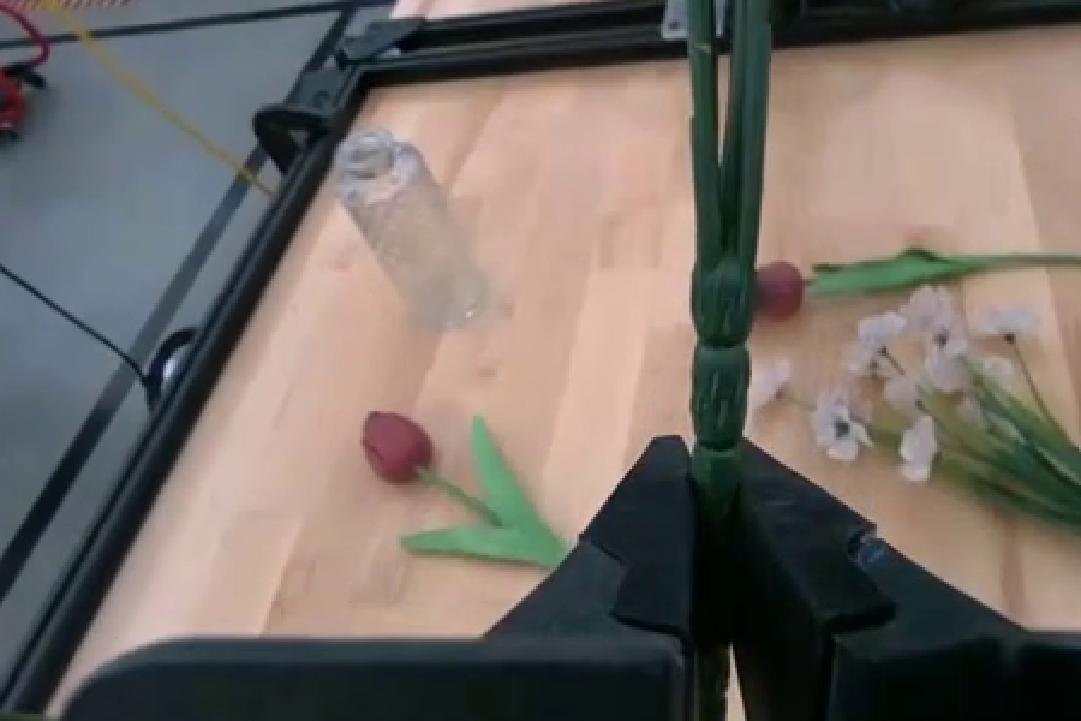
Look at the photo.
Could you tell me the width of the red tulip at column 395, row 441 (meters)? 0.038 meters wide.
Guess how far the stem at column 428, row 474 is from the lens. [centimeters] It's about 45.0 centimeters away.
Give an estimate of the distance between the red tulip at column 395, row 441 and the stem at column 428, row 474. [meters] I'd say 0.027 meters.
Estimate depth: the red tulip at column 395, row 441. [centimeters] Looks like 44.6 centimeters.
